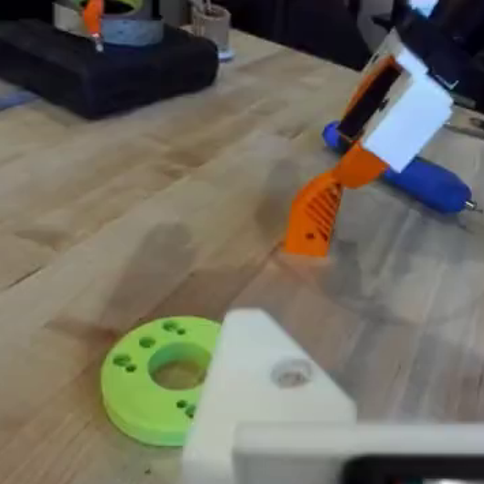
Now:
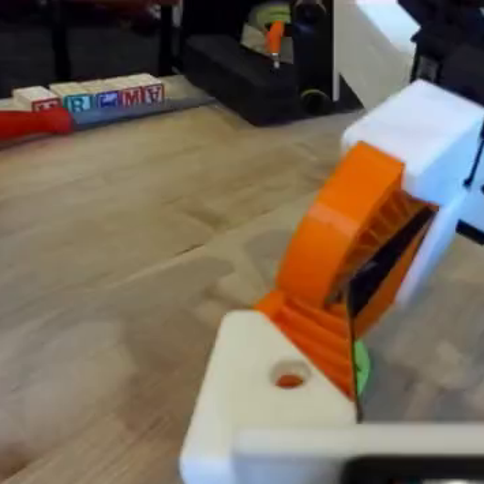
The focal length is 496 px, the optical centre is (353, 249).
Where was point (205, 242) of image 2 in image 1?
[44, 264]
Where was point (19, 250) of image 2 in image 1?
out of view
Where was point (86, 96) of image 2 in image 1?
out of view
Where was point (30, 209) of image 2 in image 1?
out of view
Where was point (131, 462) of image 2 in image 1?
out of view
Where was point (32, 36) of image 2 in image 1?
out of view
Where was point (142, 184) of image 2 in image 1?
out of view
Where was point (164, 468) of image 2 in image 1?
out of view
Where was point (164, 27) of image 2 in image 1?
out of view
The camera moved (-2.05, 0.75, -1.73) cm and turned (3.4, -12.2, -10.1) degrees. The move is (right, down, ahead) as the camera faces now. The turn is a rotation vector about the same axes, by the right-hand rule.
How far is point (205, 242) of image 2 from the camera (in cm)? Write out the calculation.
In image 1: (44, 264)
Lens distortion: small
Without the rotation = (44, 264) rotated by (-3.4, 12.2, 10.1) degrees = (174, 250)
Parallax in x = 174 - 205 = -31 px
Pixels from centre = 174 - 353 = -179 px
Depth = (focal length * move right - pixels from centre * move ahead) / parallax = (496 * (-2.05) - (-179) * (-1.73)) / (-31) = (-1016.8 - 309.67) / (-31) = -1326.47 / (-31) = 42.8 cm
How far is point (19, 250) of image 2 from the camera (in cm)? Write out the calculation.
In image 1: out of view, so can't triangulate
Depth: about 37.4 cm
